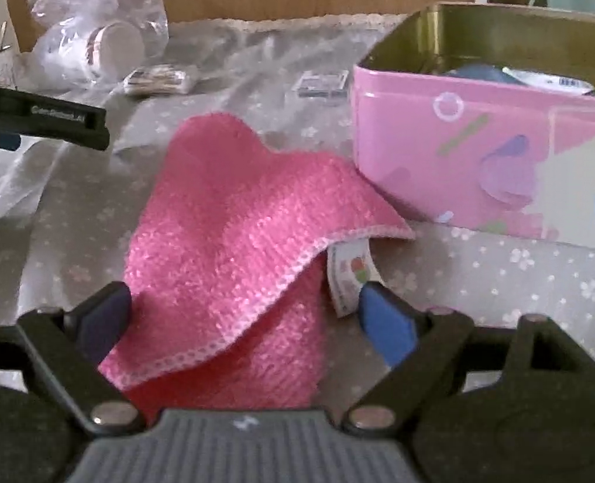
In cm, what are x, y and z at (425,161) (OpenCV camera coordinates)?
(5.6, -3.4, 18.2)

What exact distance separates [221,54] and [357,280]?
46.8 cm

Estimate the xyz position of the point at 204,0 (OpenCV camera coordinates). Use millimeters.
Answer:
(-118, -316, 502)

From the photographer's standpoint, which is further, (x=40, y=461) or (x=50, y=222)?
(x=50, y=222)

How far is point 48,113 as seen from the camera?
206 mm

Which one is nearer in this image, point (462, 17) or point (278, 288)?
point (278, 288)

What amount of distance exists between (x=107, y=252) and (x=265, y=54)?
386 millimetres

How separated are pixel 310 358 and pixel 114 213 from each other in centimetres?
15.8

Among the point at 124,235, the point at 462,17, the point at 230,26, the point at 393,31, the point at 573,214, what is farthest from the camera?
the point at 230,26

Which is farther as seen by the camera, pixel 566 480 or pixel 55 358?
pixel 55 358

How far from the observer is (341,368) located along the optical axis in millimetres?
132

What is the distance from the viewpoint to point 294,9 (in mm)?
488

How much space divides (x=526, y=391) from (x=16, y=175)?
0.336m

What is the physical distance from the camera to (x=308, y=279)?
0.139 meters

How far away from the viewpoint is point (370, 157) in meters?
0.195

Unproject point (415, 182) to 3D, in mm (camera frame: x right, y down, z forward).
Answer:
(53, -25, 190)

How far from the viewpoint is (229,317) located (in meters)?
0.127

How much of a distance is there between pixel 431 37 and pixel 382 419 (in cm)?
42.1

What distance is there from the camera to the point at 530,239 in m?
0.179

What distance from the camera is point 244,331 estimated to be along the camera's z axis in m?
0.124

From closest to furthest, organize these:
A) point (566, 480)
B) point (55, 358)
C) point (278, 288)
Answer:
point (566, 480), point (55, 358), point (278, 288)

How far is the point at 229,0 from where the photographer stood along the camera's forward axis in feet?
1.626

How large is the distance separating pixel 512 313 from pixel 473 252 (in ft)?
0.121
